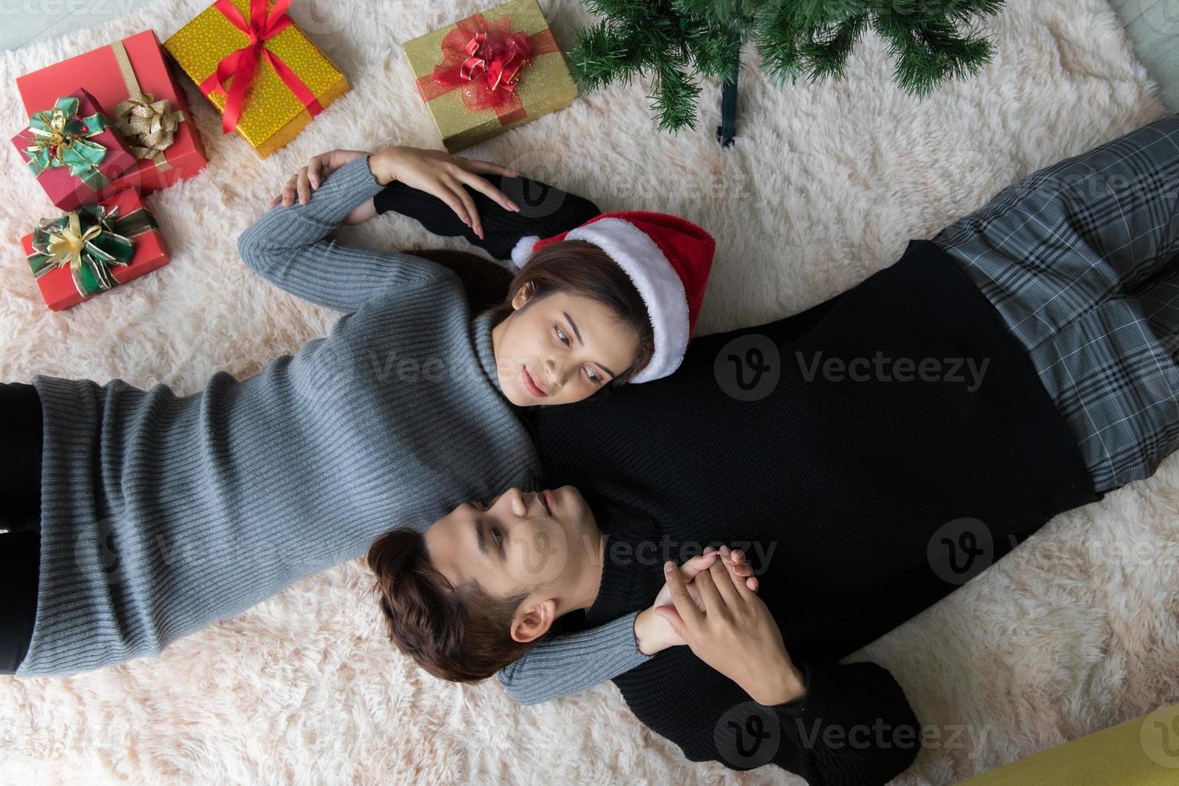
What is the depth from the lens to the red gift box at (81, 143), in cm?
128.2
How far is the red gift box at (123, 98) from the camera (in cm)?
131.1
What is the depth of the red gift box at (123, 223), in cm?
131.0
